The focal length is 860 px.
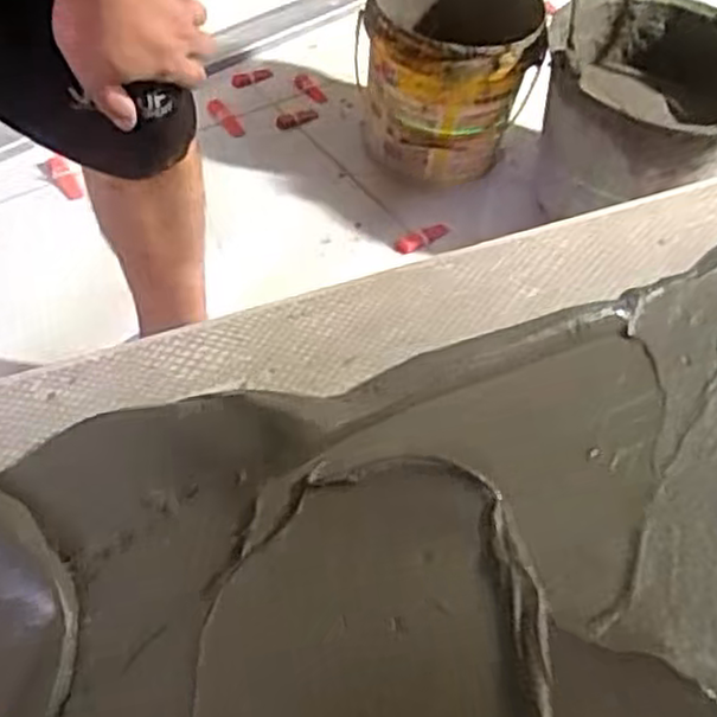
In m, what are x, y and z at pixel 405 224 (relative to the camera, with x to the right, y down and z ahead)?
(0.067, -0.189, 1.219)

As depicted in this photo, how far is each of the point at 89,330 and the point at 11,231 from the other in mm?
179

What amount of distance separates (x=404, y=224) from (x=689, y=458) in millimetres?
687

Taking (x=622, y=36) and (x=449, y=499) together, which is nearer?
(x=449, y=499)

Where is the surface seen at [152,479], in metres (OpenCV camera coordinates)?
(-0.129, 0.076, 0.538)

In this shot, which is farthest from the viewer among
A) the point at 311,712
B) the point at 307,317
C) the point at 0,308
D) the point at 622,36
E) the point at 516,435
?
the point at 622,36

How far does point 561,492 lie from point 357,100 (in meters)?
0.95

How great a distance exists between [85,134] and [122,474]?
330 mm

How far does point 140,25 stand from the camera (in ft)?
1.94

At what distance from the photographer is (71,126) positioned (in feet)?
2.37

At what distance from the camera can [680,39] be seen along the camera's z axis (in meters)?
1.20

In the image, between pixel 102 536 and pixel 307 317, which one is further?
pixel 307 317

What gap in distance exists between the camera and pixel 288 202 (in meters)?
1.32

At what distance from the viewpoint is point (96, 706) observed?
1.508 ft

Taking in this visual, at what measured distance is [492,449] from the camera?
57.5 cm

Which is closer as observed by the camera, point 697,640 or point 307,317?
point 697,640

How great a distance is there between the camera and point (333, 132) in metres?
1.36

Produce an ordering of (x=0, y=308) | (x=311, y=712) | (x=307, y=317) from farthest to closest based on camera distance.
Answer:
(x=0, y=308) > (x=307, y=317) > (x=311, y=712)

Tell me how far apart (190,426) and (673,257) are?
0.42 meters

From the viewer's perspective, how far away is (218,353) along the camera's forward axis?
615mm

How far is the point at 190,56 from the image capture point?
0.63 m

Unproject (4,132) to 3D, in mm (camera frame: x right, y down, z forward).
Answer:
(-518, -331, 1244)

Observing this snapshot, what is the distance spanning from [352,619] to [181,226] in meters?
0.43
